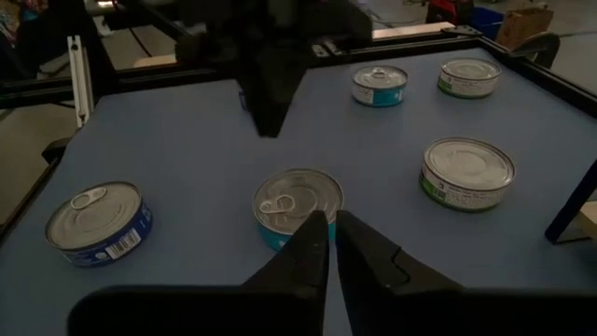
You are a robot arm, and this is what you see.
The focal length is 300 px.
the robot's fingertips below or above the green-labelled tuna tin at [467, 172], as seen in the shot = below
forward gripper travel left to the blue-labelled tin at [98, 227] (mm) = 145
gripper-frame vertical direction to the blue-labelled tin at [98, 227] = down
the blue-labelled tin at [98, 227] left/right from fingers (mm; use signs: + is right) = -197
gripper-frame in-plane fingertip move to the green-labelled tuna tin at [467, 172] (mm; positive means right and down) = (154, 48)
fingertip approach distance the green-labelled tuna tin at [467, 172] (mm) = 183
